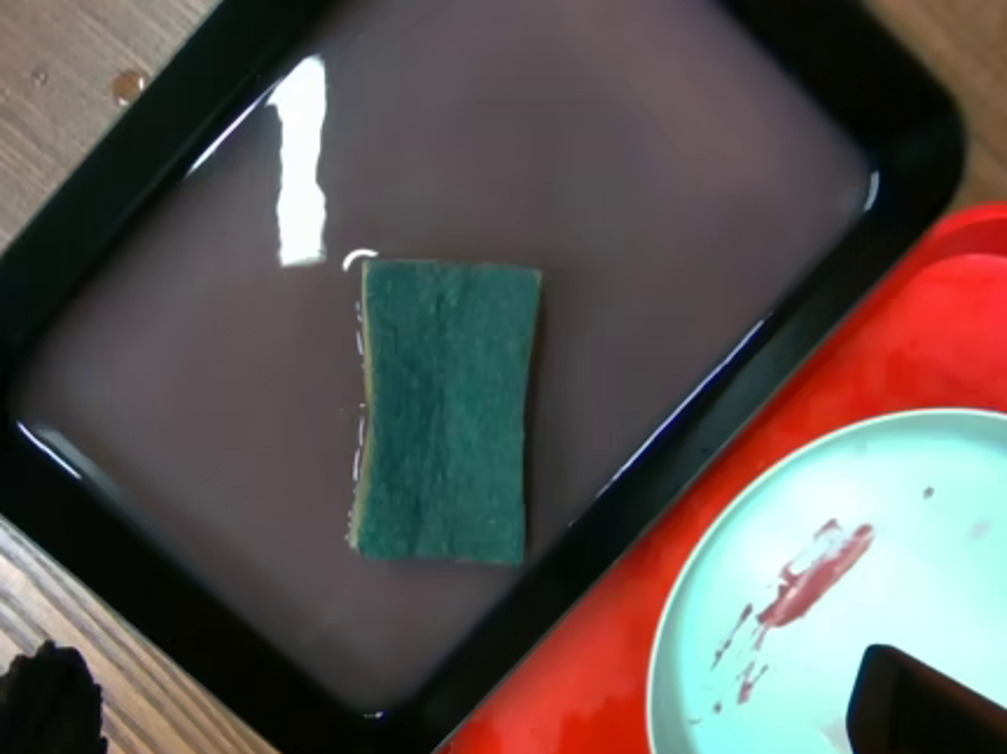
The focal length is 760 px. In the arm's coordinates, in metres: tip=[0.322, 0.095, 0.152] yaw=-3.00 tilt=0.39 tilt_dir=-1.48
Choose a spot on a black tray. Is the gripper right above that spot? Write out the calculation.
Black tray: at (865, 82)
Spot straight below the gripper: (464, 504)
Gap right in the picture ≈ 0.118 m
Gap up in the picture ≈ 0.128 m
Picture right, in the arm's axes = (cos(yaw), sin(yaw)) = (cos(-3.00), sin(-3.00)) = (-0.990, -0.141)
Picture up, in the arm's axes = (-sin(yaw), cos(yaw)) = (0.141, -0.990)
Move = gap right × picture right + gap up × picture up = 0.118 × (-0.990, -0.141) + 0.128 × (0.141, -0.990) = (-0.099, -0.143) m
New position = tip + move = (0.322, 0.095) + (-0.099, -0.143) = (0.223, -0.048) m
Distance to move = √((-0.099)² + (-0.143)²) = 0.174 m
Lined up (within 0.02 m)? 0.174 ≥ 0.02, so no
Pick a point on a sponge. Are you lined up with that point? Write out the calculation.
Sponge: at (452, 313)
Spot straight below the gripper: (464, 504)
Gap right in the picture ≈ -0.004 m
Gap up in the picture ≈ 0.056 m
Picture right, in the arm's axes = (cos(yaw), sin(yaw)) = (cos(-3.00), sin(-3.00)) = (-0.990, -0.141)
Picture up, in the arm's axes = (-sin(yaw), cos(yaw)) = (0.141, -0.990)
Move = gap right × picture right + gap up × picture up = -0.004 × (-0.990, -0.141) + 0.056 × (0.141, -0.990) = (0.012, -0.055) m
New position = tip + move = (0.322, 0.095) + (0.012, -0.055) = (0.334, 0.040) m
Distance to move = √(0.012² + (-0.055)²) = 0.056 m
Lined up (within 0.02 m)? 0.056 ≥ 0.02, so no
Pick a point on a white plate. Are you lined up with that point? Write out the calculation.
White plate: at (980, 547)
Spot straight below the gripper: (464, 504)
Gap right in the picture ≈ 0.177 m
Gap up in the picture ≈ -0.018 m
Picture right, in the arm's axes = (cos(yaw), sin(yaw)) = (cos(-3.00), sin(-3.00)) = (-0.990, -0.141)
Picture up, in the arm's axes = (-sin(yaw), cos(yaw)) = (0.141, -0.990)
Move = gap right × picture right + gap up × picture up = 0.177 × (-0.990, -0.141) + (-0.018) × (0.141, -0.990) = (-0.178, -0.007) m
New position = tip + move = (0.322, 0.095) + (-0.178, -0.007) = (0.144, 0.088) m
Distance to move = √((-0.178)² + (-0.007)²) = 0.178 m
Lined up (within 0.02 m)? 0.178 ≥ 0.02, so no
